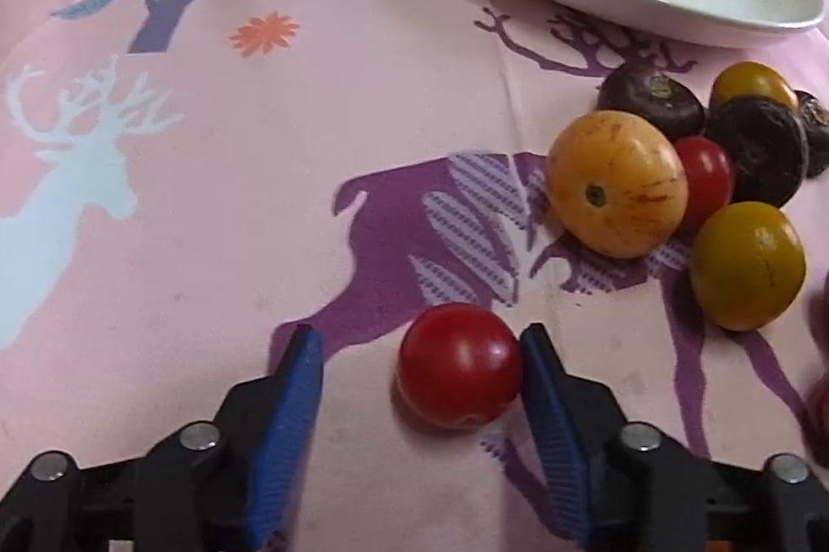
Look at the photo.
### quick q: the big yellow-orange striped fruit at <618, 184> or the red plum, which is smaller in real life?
The red plum

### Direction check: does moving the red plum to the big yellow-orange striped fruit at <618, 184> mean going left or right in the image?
Right

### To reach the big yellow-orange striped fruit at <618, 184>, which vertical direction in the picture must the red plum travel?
Up

